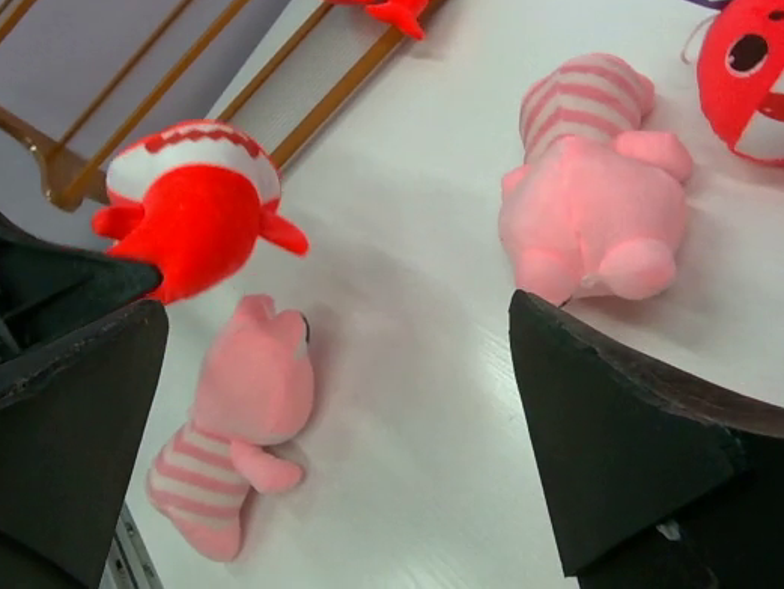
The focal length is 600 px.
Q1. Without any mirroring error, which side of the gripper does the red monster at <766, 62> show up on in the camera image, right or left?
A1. Right

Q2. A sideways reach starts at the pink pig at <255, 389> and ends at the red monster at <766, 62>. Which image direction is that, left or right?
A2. Right

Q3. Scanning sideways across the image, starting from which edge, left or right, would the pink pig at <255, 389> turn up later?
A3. Right

